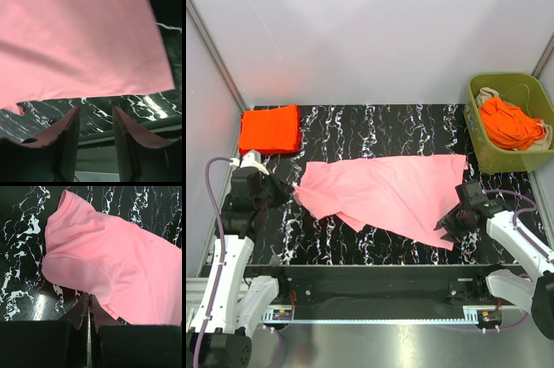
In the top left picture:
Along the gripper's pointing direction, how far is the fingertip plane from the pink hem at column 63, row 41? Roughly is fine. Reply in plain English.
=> 3in in the pointing direction.
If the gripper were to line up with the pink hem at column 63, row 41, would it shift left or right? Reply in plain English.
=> Left for the pink hem at column 63, row 41.
